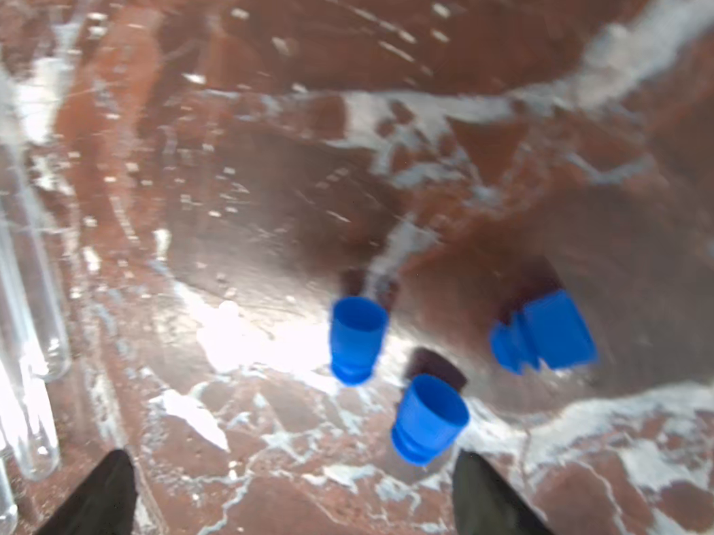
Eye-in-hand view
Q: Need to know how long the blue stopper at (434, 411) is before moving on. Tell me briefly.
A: Maybe 0.023 metres.
